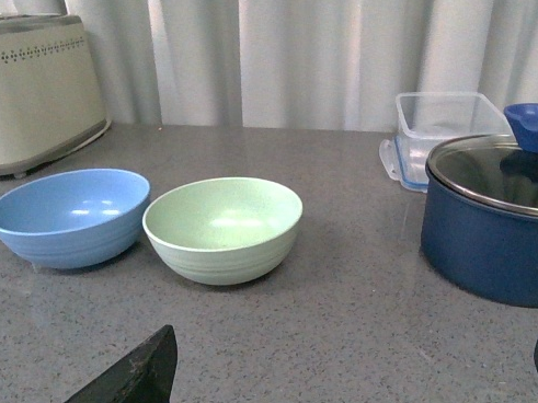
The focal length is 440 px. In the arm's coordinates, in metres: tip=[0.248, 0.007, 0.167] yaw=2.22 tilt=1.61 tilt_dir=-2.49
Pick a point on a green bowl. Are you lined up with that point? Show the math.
Green bowl: at (221, 231)
Where the gripper would land if it went straight down: below the image
Offset right in the image: about -0.102 m
Offset up in the image: about 0.306 m
Image right, in the arm's axes = (cos(yaw), sin(yaw)) = (cos(2.22), sin(2.22)) = (-0.605, 0.797)
Image up, in the arm's axes = (-sin(yaw), cos(yaw)) = (-0.797, -0.605)
Move = offset right * image right + offset up * image up = -0.102 * (-0.605, 0.797) + 0.306 * (-0.797, -0.605) = (-0.182, -0.266) m
Goal = tip + move = (0.248, 0.007) + (-0.182, -0.266) = (0.066, -0.259) m
Length of the move = sqrt((-0.182)^2 + (-0.266)^2) = 0.322 m
Lined up (within 0.02 m)? 0.322 >= 0.02, so no
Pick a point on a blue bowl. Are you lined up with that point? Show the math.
Blue bowl: at (68, 220)
Where the gripper would land if it went straight down: below the image
Offset right in the image: about -0.261 m
Offset up in the image: about 0.320 m
Image right, in the arm's axes = (cos(yaw), sin(yaw)) = (cos(2.22), sin(2.22)) = (-0.605, 0.797)
Image up, in the arm's axes = (-sin(yaw), cos(yaw)) = (-0.797, -0.605)
Move = offset right * image right + offset up * image up = -0.261 * (-0.605, 0.797) + 0.320 * (-0.797, -0.605) = (-0.097, -0.402) m
Goal = tip + move = (0.248, 0.007) + (-0.097, -0.402) = (0.151, -0.395) m
Length of the move = sqrt((-0.097)^2 + (-0.402)^2) = 0.414 m
Lined up (within 0.02 m)? 0.414 >= 0.02, so no
